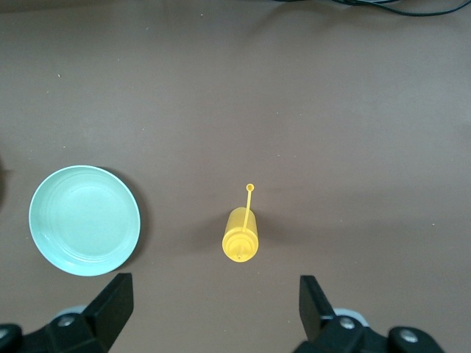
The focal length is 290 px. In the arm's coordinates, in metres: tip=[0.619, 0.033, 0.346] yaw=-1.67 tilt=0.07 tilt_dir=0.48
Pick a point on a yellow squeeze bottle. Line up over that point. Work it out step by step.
Yellow squeeze bottle: at (241, 235)
Spot straight below the gripper: (236, 199)
Error right in the picture ≈ 0.010 m
Error up in the picture ≈ -0.027 m
Picture right, in the arm's axes = (cos(yaw), sin(yaw)) = (cos(-1.67), sin(-1.67)) = (-0.099, -0.995)
Picture up, in the arm's axes = (-sin(yaw), cos(yaw)) = (0.995, -0.099)
Move = error right × picture right + error up × picture up = 0.010 × (-0.099, -0.995) + (-0.027) × (0.995, -0.099) = (-0.028, -0.007) m
New position = tip + move = (0.619, 0.033) + (-0.028, -0.007) = (0.591, 0.026) m
Distance to move = √((-0.028)² + (-0.007)²) = 0.029 m
Lined up already (within 0.02 m)? 0.029 ≥ 0.02, so no
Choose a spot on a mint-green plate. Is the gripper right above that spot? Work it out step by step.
Mint-green plate: at (84, 212)
Spot straight below the gripper: (236, 199)
Error right in the picture ≈ -0.278 m
Error up in the picture ≈ -0.022 m
Picture right, in the arm's axes = (cos(yaw), sin(yaw)) = (cos(-1.67), sin(-1.67)) = (-0.099, -0.995)
Picture up, in the arm's axes = (-sin(yaw), cos(yaw)) = (0.995, -0.099)
Move = error right × picture right + error up × picture up = -0.278 × (-0.099, -0.995) + (-0.022) × (0.995, -0.099) = (0.006, 0.279) m
New position = tip + move = (0.619, 0.033) + (0.006, 0.279) = (0.625, 0.312) m
Distance to move = √(0.006² + 0.279²) = 0.279 m
Lined up (within 0.02 m)? 0.279 ≥ 0.02, so no
